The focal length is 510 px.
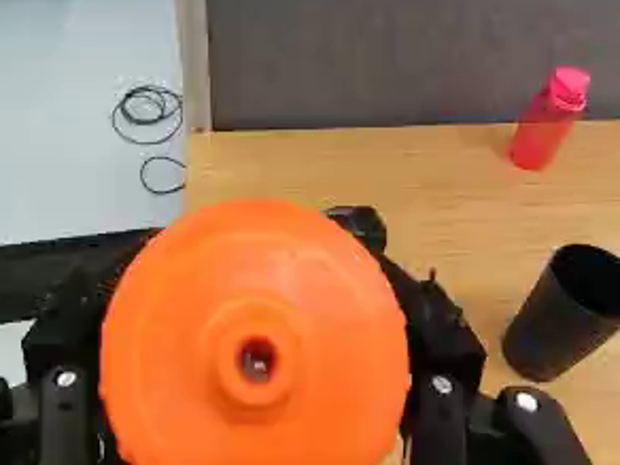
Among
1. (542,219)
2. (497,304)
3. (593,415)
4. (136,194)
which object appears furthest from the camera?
(136,194)

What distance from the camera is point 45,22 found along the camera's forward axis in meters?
2.16

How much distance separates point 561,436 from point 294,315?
67 millimetres

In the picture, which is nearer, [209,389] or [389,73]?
[209,389]

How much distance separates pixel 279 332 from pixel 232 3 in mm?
689

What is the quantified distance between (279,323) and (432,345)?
5.1 centimetres

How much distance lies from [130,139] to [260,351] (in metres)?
1.80

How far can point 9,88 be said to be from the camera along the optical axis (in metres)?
1.86

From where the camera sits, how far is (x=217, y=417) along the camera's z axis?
106 mm

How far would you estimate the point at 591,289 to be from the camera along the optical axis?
58.7 cm

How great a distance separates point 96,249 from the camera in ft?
4.75

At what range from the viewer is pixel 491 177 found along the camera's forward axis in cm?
85.7

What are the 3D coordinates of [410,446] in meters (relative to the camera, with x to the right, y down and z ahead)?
(0.021, 0.046, 0.121)

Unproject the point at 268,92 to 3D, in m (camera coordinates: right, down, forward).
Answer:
(-0.070, -0.235, 0.822)

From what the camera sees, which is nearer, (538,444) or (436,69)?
(538,444)

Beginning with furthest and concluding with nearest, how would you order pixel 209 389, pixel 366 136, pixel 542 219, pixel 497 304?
pixel 366 136 > pixel 542 219 > pixel 497 304 > pixel 209 389

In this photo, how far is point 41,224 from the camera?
149.6 centimetres

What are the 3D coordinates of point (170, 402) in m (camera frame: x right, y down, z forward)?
(-0.029, 0.034, 0.106)

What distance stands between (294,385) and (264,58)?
2.410 feet

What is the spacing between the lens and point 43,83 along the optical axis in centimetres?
189.5

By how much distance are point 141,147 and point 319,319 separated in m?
1.76

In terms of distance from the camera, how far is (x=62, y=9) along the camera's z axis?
2.24m
